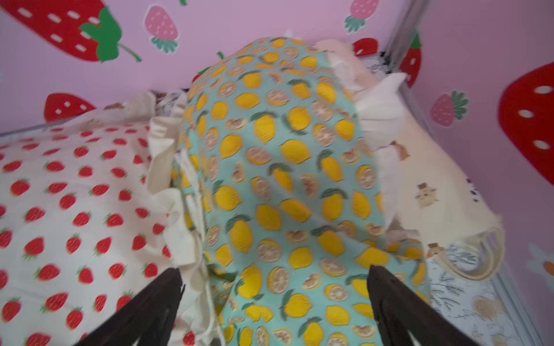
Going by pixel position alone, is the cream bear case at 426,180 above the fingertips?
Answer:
Yes.
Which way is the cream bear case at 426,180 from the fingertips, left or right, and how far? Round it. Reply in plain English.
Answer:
I need to move sideways to line up with the cream bear case at 426,180, and the move is 21 centimeters to the right.
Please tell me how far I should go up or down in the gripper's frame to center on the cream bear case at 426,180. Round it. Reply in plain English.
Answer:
The TCP, moving up or down in the end effector's frame to center on the cream bear case at 426,180, needs to go 4 centimeters down.
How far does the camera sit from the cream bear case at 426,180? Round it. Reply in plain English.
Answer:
The estimated depth of the cream bear case at 426,180 from the camera is 27 centimeters.
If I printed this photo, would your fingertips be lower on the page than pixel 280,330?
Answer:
No.
